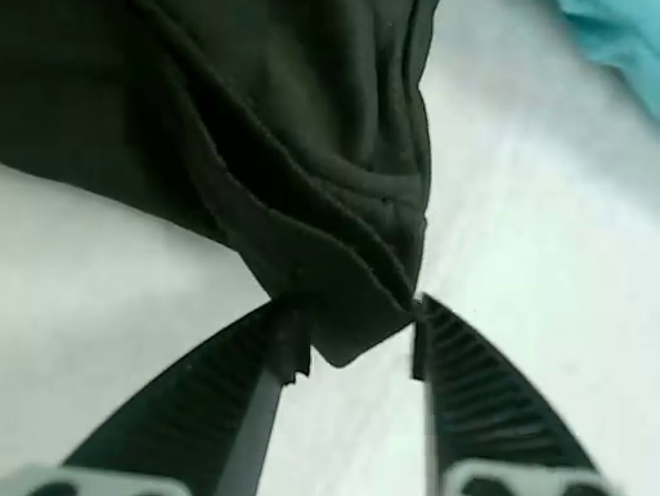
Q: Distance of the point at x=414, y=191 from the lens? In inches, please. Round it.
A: Around 5 in.
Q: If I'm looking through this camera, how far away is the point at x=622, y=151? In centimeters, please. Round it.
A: Approximately 14 cm.
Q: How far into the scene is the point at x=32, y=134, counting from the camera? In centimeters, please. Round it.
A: 12 cm.
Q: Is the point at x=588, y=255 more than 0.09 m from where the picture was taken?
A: Yes
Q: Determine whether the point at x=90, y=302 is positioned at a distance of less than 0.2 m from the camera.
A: Yes
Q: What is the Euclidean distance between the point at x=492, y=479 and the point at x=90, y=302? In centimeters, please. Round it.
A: I'd say 10 cm.
